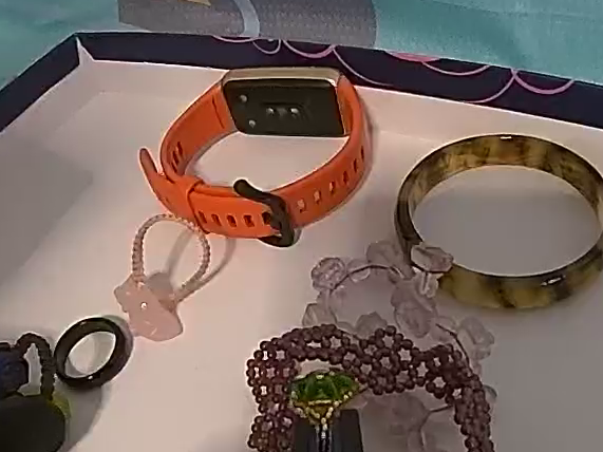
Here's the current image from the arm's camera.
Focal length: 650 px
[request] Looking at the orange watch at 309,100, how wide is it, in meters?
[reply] 0.066 m
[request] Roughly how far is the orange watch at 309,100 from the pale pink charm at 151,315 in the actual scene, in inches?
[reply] 3.4 in
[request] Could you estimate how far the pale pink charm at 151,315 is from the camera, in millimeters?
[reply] 172 mm
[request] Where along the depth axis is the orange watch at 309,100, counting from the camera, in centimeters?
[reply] 20.5 cm
